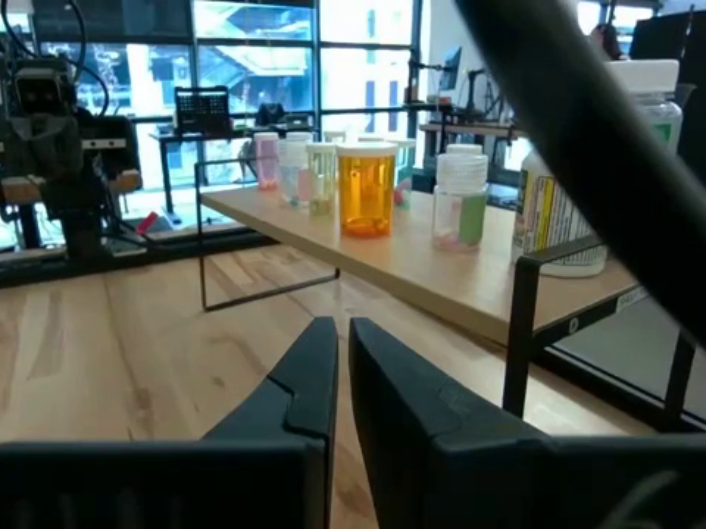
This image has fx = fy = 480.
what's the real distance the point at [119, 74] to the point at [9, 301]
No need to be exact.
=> Straight line: 407 cm.
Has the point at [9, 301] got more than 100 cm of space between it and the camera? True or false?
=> False.
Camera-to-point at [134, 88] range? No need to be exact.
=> The point at [134, 88] sits about 398 cm away.
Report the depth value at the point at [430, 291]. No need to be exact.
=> Approximately 27 cm.
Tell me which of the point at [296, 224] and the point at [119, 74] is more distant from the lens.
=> The point at [119, 74] lies farther out.
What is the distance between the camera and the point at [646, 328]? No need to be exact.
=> Looks like 49 cm.
